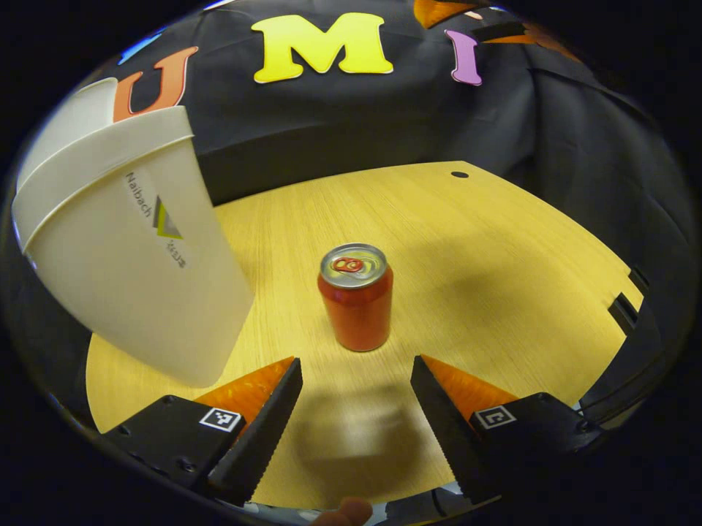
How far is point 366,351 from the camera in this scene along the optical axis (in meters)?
0.217

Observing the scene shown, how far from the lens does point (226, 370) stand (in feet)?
0.686

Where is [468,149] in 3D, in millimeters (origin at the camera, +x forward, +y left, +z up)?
(627, -387, 437)

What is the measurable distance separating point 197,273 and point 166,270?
3.8 cm

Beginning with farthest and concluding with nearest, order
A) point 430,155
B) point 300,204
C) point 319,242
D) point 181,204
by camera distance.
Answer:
1. point 430,155
2. point 300,204
3. point 319,242
4. point 181,204

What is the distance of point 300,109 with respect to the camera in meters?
0.433

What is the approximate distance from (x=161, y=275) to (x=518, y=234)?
492 mm

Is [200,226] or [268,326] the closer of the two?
[200,226]

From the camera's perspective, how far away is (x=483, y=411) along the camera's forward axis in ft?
0.202

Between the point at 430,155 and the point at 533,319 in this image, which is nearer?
the point at 533,319

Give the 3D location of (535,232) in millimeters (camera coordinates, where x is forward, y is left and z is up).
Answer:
(336, -344, 68)

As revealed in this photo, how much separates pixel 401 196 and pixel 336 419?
462 mm

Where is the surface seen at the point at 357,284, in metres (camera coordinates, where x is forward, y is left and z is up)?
(0.158, -0.005, -0.017)

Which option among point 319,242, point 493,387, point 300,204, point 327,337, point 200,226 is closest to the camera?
point 493,387

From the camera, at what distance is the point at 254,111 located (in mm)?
400

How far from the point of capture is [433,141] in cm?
58.9

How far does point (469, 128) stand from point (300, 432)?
2.946 ft

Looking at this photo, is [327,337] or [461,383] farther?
[327,337]

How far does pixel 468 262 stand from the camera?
0.302 metres

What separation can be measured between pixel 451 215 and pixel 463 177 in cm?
24.1

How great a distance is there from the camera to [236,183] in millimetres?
523

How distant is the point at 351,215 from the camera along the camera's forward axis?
1.410 feet

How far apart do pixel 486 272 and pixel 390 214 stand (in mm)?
212
